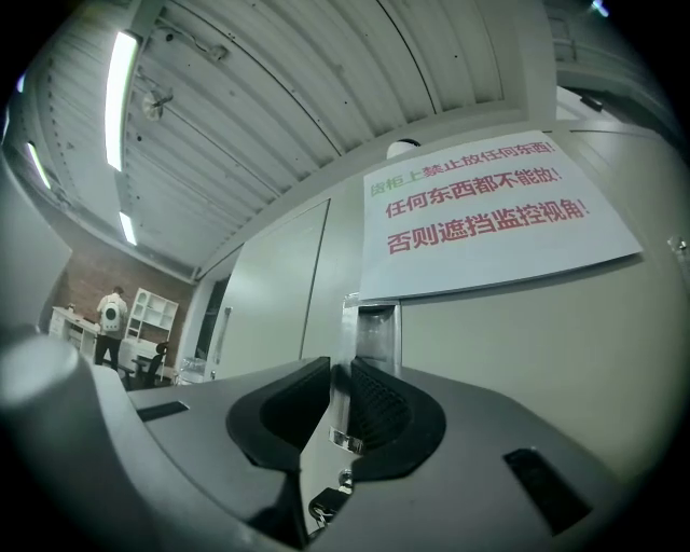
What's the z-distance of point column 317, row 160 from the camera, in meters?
1.126 m.

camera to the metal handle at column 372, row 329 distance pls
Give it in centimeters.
11.3 cm.

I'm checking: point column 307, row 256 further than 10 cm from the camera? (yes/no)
Yes.

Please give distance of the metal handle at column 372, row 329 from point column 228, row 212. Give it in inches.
89.0 in.

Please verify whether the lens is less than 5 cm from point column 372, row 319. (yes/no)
No.

